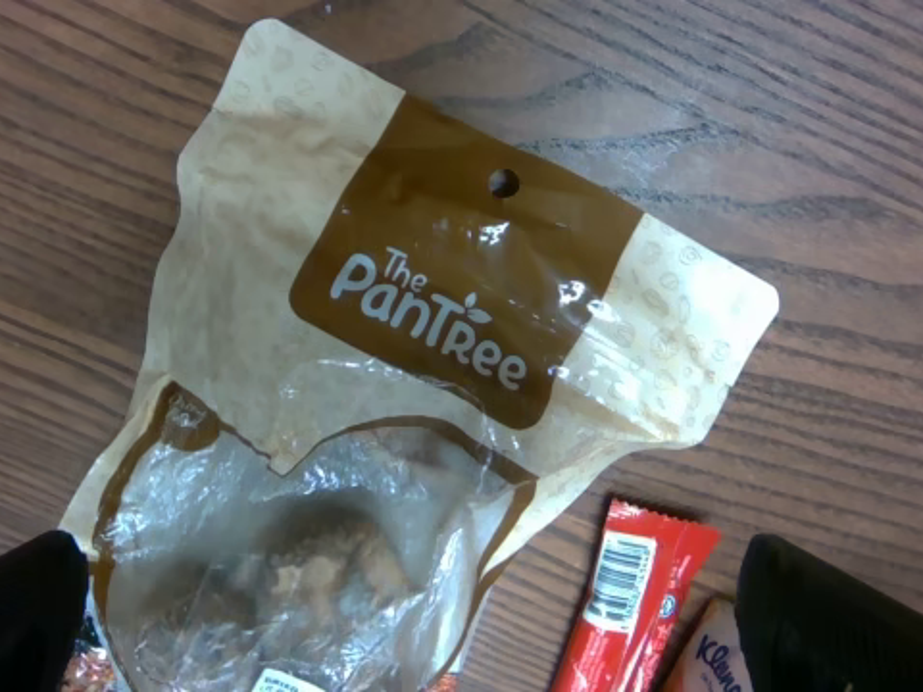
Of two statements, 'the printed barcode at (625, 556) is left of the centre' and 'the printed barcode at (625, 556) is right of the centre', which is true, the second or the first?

The second

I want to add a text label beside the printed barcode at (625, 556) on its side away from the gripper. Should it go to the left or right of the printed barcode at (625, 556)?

Right

